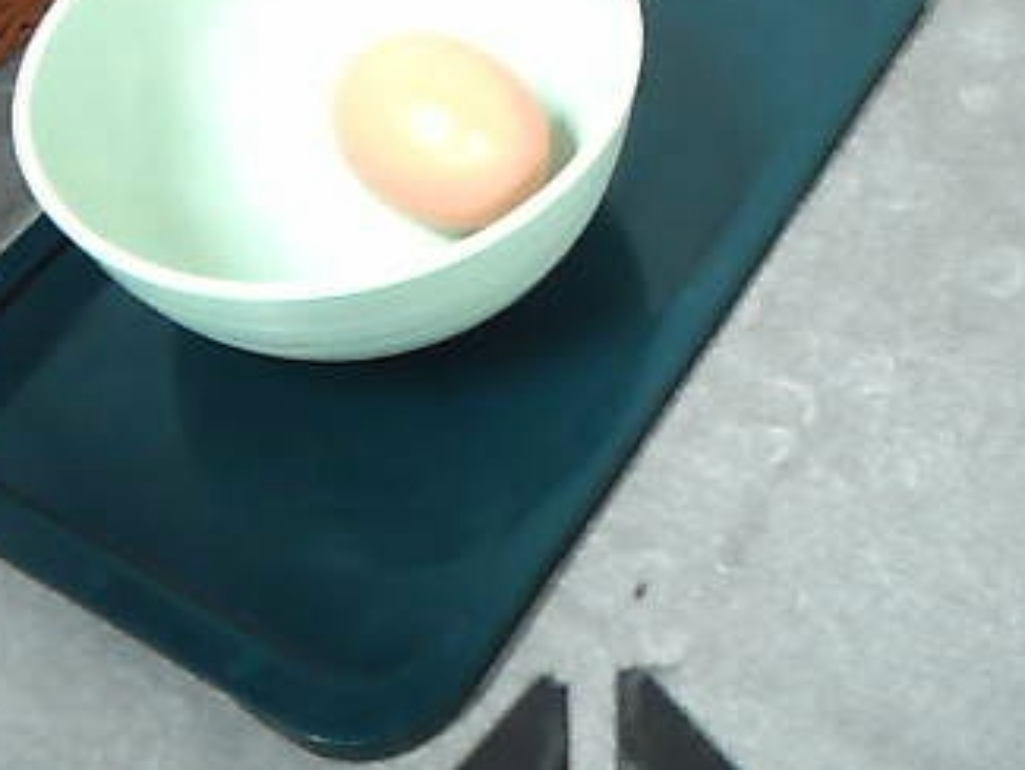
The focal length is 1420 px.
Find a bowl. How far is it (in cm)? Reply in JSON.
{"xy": [231, 99], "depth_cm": 35.0}
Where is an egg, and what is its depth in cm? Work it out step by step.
Pixel: (446, 134)
Endpoints: (376, 192), (506, 63)
Size in the image = √((506 - 376)² + (192 - 63)²) = 183 px
Actual size ≈ 4.2 cm
Distance = focal length × actual size / size in the image = 1420 × 4.2 / 183 = 32.6 cm
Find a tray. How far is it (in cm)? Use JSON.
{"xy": [755, 39], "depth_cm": 38.0}
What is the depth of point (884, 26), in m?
0.374
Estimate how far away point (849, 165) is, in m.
0.358
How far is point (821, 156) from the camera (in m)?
0.354
